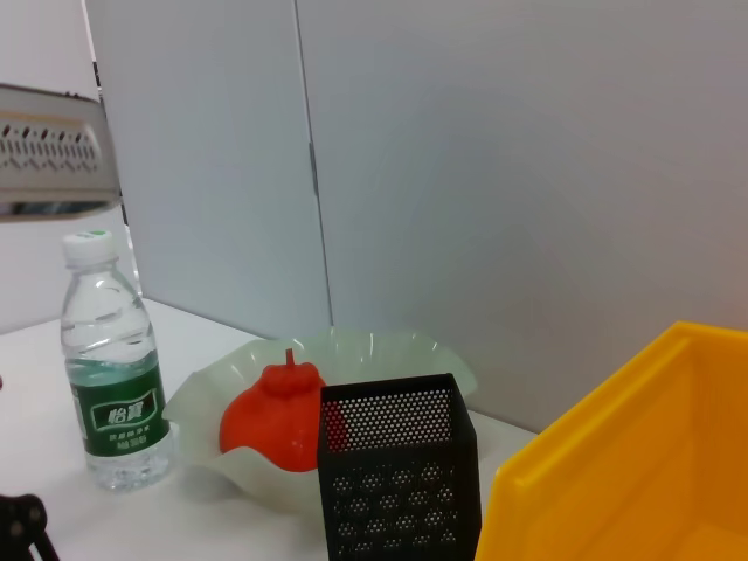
wondering how long the bottle at (108, 339) is
A) 7.0 inches
B) 3.8 inches
A)
Looking at this photo, what's the depth of the fruit plate at (348, 357)?
A) 23.3 inches
B) 5.9 inches
C) 11.8 inches
A)
What's the depth of the bottle at (108, 339) in this frame?
A) 40.5 inches
B) 18.5 inches
C) 194.8 inches
D) 88.9 inches
B)
